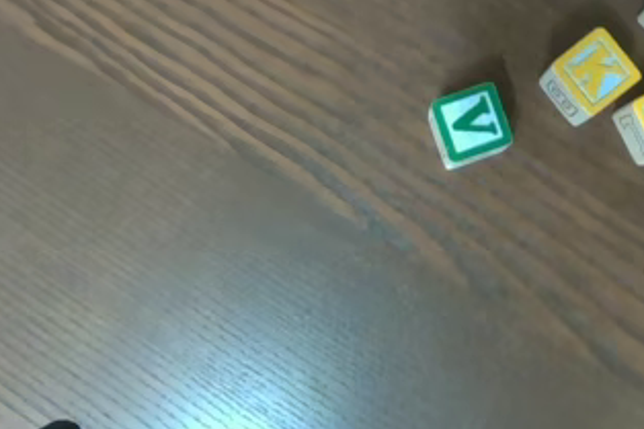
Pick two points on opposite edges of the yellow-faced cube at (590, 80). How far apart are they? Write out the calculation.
True size ≈ 3.0 cm
Opposite edges: (568, 52), (609, 103)
Apparent size = √((609 − 568)² + (103 − 52)²) = 65 px
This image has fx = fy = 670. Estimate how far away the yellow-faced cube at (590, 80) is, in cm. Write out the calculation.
Distance from the camera = focal length × true size / apparent size = 670 × 3.0 / 65 = 30.9 cm
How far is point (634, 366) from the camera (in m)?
0.326
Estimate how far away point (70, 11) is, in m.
0.346
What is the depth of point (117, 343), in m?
0.341
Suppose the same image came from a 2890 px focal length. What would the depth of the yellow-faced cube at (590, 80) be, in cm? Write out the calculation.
Distance from the camera = focal length × true size / apparent size = 2890 × 3.0 / 65 = 133.4 cm
